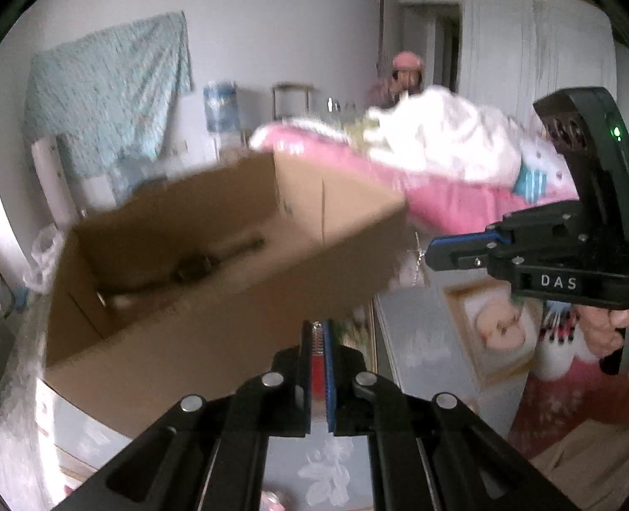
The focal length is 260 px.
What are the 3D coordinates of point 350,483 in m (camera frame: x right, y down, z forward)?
(0.026, 0.158, 0.126)

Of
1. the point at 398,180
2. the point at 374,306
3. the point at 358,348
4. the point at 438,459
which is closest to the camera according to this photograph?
the point at 438,459

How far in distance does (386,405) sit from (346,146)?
25.13 inches

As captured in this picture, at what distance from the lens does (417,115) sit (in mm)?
517

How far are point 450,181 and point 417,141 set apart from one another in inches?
4.83

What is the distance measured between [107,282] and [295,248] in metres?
0.257

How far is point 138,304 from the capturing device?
246 millimetres

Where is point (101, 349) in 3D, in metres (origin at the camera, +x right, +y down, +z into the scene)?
(-0.102, 0.043, 0.086)

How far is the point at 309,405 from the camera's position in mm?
71

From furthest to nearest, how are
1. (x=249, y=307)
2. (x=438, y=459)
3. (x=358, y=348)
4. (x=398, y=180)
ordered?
(x=398, y=180), (x=358, y=348), (x=249, y=307), (x=438, y=459)

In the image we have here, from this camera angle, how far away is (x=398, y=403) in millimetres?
63

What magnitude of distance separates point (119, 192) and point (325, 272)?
1845 millimetres

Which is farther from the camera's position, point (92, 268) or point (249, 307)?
point (92, 268)

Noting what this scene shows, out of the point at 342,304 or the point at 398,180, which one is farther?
the point at 398,180

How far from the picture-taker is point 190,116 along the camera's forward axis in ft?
5.138

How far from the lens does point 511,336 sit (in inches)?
8.31

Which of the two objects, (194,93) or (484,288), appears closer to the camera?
(484,288)

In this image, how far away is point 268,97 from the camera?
183.5 centimetres

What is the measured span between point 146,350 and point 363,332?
0.611 feet

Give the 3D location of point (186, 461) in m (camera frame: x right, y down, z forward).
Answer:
(-0.032, 0.050, 0.042)

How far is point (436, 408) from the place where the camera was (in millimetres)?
59

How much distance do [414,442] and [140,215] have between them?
326 mm

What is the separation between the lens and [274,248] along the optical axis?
335 millimetres
